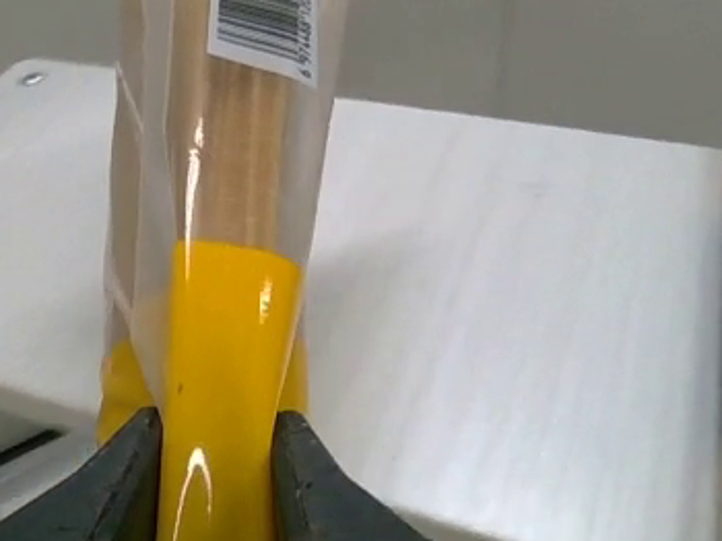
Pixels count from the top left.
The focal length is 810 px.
Report the depth value at the surface at 564,277. No need to be exact. Spell it out.
twenty-eight centimetres

Is the surface at 430,347 in front of the surface at 291,193, as seen from the camera? True or false?
false

The surface at 630,533 is it farther from camera than the surface at 632,294? True or false?
false

Find the distance between the surface at 291,193 and the surface at 430,347. No need to be exact. Spell it out.
twelve centimetres

Camera-to-surface at 143,219 range? No need to be exact. Spell it out.
fifteen centimetres

